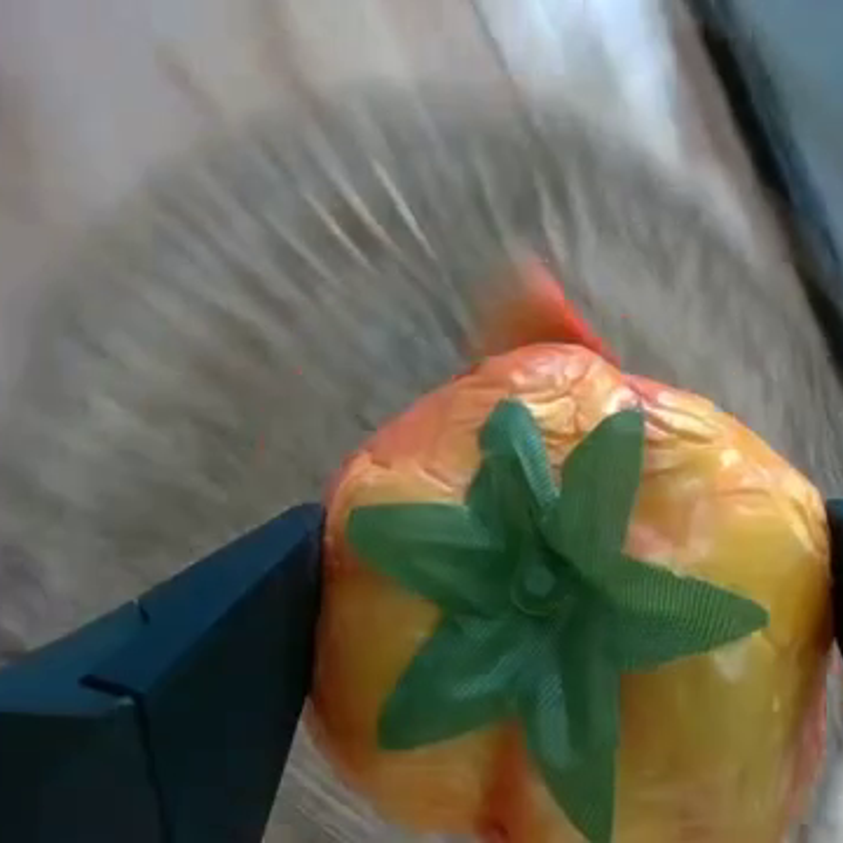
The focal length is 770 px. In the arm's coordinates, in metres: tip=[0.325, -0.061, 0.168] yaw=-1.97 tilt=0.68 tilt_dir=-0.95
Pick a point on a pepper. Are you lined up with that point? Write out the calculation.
Pepper: pixel (572, 588)
Going straight down, the gripper lands at: (597, 551)
Error right in the image ≈ -0.013 m
Error up in the image ≈ -0.005 m
Image right, in the arm's axes = (cos(yaw), sin(yaw)) = (cos(-1.97), sin(-1.97)) = (-0.389, -0.921)
Image up, in the arm's axes = (-sin(yaw), cos(yaw)) = (0.921, -0.389)
Move = error right × image right + error up × image up = -0.013 × (-0.389, -0.921) + (-0.005) × (0.921, -0.389) = (0.000, 0.014) m
Target = tip + move = (0.325, -0.061) + (0.000, 0.014) = (0.325, -0.047) m
Distance to move = √(0.000² + 0.014²) = 0.014 m
Lined up (within 0.02 m)? 0.014 < 0.02, so yes
